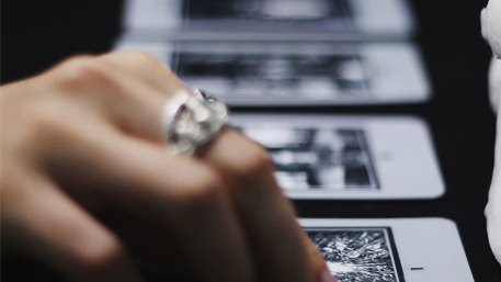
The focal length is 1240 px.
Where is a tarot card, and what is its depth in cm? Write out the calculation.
Location: (297, 72)
Endpoints: (117, 46), (427, 79)
Apparent size = √((427 − 117)² + (79 − 46)²) = 312 px
Actual size ≈ 13.6 cm
Depth = focal length × actual size ÷ apparent size = 1240 × 13.6 ÷ 312 = 54.1 cm
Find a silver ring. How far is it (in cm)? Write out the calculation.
Location: (192, 120)
Endpoints: (167, 142), (217, 99)
Apparent size = √((217 − 167)² + (142 − 99)²) = 66 px
Actual size ≈ 1.8 cm
Depth = focal length × actual size ÷ apparent size = 1240 × 1.8 ÷ 66 = 33.8 cm
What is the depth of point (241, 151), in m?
0.330
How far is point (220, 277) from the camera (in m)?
0.326
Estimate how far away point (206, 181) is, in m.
0.316
